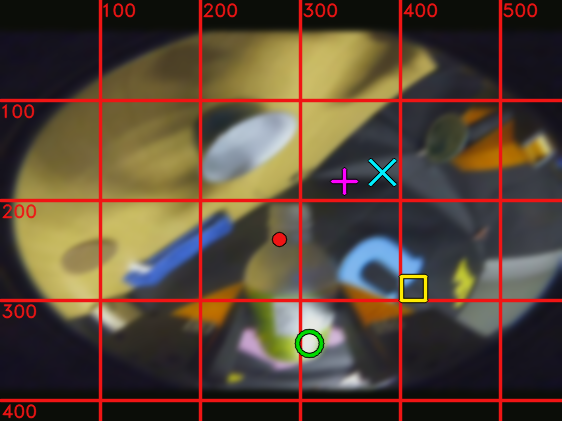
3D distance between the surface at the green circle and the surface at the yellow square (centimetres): 57.9
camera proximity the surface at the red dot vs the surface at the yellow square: surface at the red dot
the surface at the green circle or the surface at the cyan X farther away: surface at the cyan X
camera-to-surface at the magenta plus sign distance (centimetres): 62.5
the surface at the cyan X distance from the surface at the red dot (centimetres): 61.5
